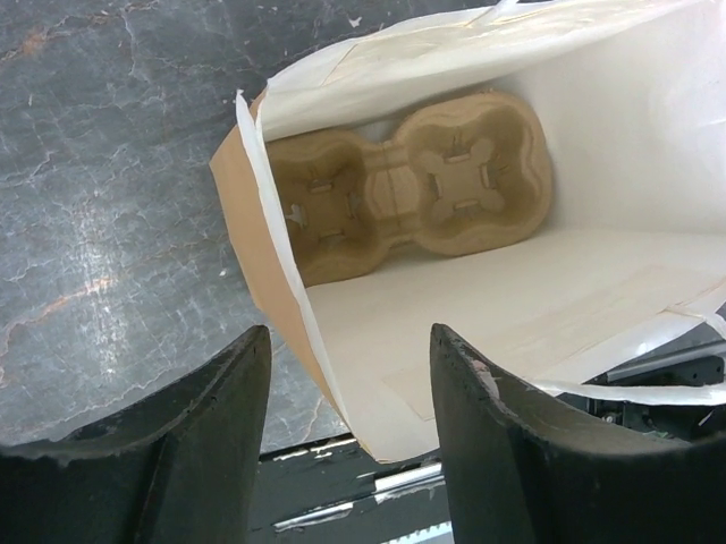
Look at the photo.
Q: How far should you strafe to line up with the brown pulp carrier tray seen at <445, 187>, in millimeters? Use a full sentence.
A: To be in line with the brown pulp carrier tray seen at <445, 187>, the fingertips should slide 68 mm to the right.
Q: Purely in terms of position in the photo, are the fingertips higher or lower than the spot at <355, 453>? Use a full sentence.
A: In the photo, the fingertips appear higher than the spot at <355, 453>.
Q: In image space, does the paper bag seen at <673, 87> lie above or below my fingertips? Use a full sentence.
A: The paper bag seen at <673, 87> appears above the fingertips in the photo.
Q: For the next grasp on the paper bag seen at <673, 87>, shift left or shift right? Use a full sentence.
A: Relative to my fingers, the paper bag seen at <673, 87> is on my right.
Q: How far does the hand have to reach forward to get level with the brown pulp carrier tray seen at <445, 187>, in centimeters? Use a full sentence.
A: The axial distance from the jaws to the brown pulp carrier tray seen at <445, 187> is 19.2 cm.
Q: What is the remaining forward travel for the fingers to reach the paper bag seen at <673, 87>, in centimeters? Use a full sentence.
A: In the gripper's forward direction, the gap from the tips to the paper bag seen at <673, 87> measures 16.1 cm.
